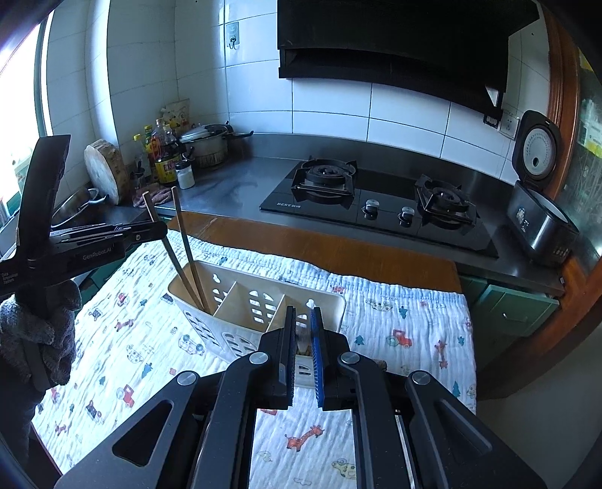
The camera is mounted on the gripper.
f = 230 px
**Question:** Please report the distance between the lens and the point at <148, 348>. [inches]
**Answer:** Roughly 12 in from the viewpoint.

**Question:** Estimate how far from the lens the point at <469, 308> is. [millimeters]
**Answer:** Its depth is about 561 mm.

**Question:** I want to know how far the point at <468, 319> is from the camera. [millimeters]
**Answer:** 347 mm or so.

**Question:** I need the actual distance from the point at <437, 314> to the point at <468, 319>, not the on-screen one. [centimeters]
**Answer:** Around 7 cm.

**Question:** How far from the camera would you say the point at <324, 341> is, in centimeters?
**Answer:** 9 cm.

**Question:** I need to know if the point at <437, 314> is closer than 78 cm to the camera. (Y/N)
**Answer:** Y.

